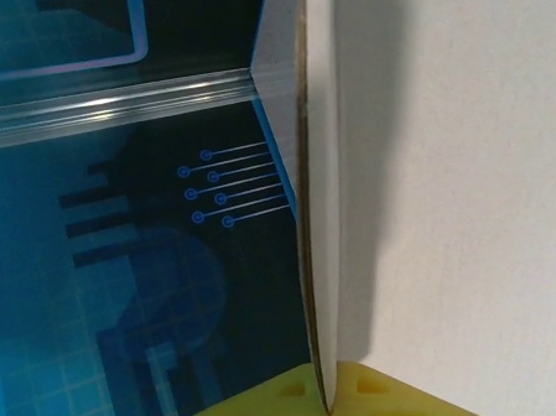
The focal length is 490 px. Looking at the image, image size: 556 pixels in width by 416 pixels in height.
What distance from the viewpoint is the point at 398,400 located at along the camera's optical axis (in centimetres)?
7.3

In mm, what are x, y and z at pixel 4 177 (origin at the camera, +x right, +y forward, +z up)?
(-367, 687, 41)

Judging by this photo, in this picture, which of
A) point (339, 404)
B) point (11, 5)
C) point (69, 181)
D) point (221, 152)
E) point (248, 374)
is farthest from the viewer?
point (221, 152)

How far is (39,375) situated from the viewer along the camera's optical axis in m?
0.61

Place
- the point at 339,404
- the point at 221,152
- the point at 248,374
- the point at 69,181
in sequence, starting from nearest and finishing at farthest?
the point at 339,404
the point at 248,374
the point at 69,181
the point at 221,152

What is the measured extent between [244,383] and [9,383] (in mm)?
278

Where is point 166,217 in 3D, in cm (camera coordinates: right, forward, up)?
(-15.6, 70.4, -1.3)

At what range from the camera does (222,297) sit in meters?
0.68

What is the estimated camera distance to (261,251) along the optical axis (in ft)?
2.33

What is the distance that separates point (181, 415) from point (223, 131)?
409mm

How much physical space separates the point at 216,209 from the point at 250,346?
0.20 m

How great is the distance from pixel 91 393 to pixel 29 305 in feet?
0.45

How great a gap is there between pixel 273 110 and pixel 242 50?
124 millimetres

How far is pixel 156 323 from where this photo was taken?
2.138 ft

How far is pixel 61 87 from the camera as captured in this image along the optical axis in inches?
27.16

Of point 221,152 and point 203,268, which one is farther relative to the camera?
point 221,152

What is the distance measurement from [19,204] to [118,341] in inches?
8.94

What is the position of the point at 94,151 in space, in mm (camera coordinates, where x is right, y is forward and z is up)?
(-261, 720, 81)

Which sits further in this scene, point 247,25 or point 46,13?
point 247,25

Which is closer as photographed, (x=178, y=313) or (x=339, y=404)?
(x=339, y=404)

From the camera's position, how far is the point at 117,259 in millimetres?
672

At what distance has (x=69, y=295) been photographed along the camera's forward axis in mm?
647

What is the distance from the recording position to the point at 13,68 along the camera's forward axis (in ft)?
2.07
